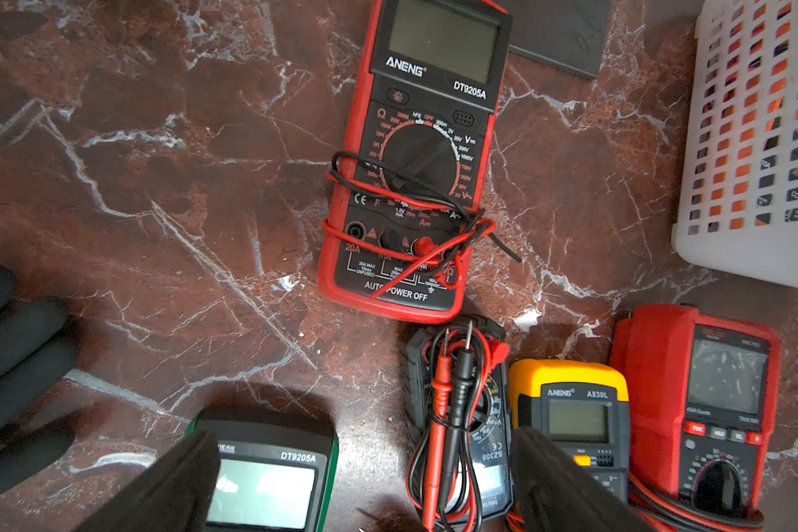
**Consider two statements: the red-cased multimeter at (699,367) is to the right of the red-and-black multimeter at (436,44), and the red-cased multimeter at (699,367) is to the left of the red-and-black multimeter at (436,44). Which statement fails, the first claim or the second claim?**
the second claim

**If a sheet were pulled sideways across the picture so it covered the red-cased multimeter at (699,367) before the red-and-black multimeter at (436,44), which side would it come from, left or right?**
right

